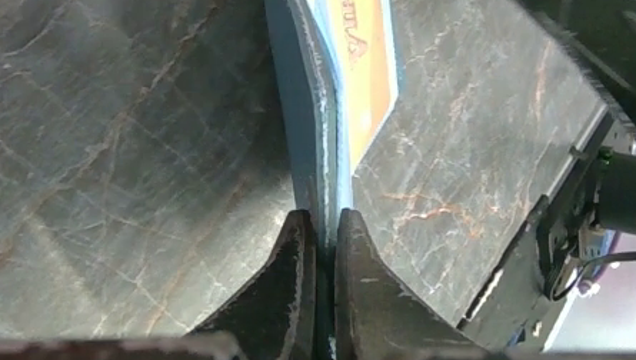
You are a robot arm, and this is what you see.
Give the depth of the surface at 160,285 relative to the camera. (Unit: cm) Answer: 18.9 cm.
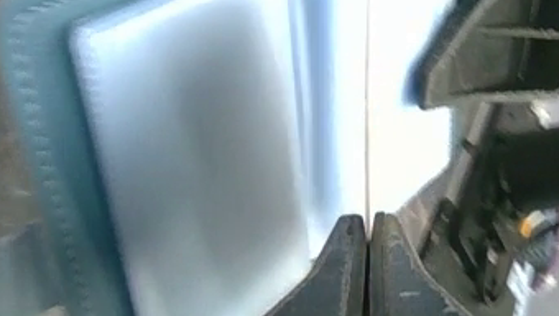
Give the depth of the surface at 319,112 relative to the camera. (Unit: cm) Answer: 18.5 cm.
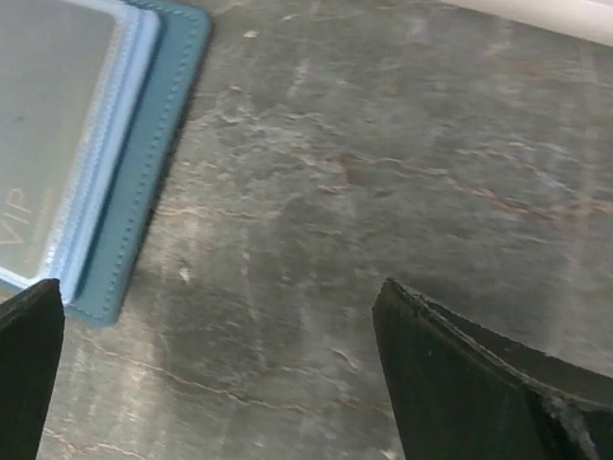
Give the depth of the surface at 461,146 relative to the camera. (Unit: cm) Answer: 15.7 cm.
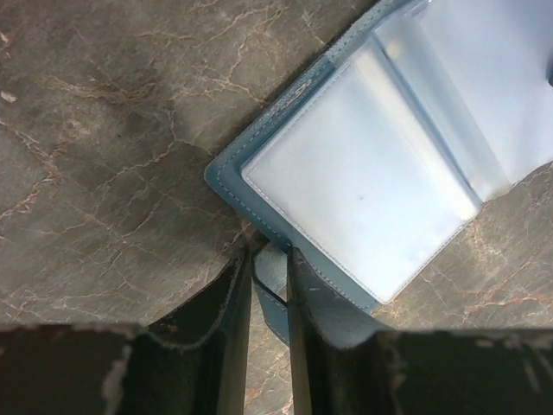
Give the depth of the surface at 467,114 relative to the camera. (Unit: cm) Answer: 14.8 cm.
